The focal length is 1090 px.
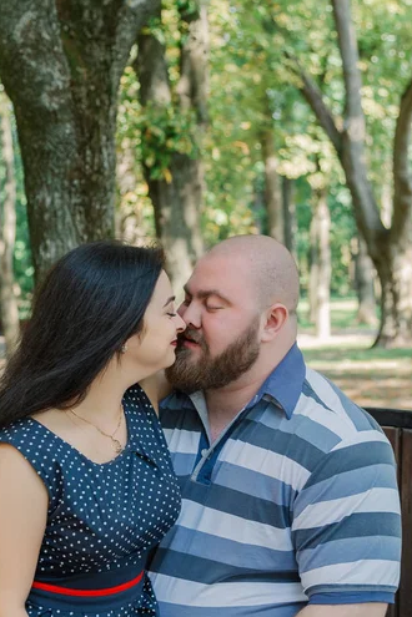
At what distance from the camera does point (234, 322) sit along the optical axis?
2.79 m

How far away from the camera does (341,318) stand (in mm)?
37914

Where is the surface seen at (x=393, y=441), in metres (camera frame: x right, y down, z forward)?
(0.57, 0.41, 3.33)

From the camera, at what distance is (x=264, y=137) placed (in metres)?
23.7

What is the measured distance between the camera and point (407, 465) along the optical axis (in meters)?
3.29

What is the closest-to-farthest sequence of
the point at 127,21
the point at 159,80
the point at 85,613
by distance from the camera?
the point at 85,613 < the point at 127,21 < the point at 159,80

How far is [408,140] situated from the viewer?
17.6 m

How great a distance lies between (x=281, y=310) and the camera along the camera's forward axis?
2845 mm

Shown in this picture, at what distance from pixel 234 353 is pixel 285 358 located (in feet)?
0.54

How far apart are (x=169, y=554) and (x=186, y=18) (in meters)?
10.7

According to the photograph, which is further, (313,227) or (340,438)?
(313,227)

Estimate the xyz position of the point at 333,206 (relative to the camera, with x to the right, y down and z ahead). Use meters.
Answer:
(5.91, -4.73, 50.59)

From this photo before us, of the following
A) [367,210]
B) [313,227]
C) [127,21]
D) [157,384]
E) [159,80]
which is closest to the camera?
[157,384]

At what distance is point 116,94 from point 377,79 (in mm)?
20781

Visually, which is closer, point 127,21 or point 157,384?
point 157,384

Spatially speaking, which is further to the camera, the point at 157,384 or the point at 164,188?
the point at 164,188

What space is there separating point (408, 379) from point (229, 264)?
12648 millimetres

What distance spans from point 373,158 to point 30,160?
2407 centimetres

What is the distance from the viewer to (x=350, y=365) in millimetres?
17298

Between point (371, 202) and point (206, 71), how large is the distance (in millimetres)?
6453

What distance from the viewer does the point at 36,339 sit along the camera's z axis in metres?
2.48

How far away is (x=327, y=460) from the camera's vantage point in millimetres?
2553

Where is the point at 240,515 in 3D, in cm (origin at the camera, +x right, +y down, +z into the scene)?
(8, 51, 267)
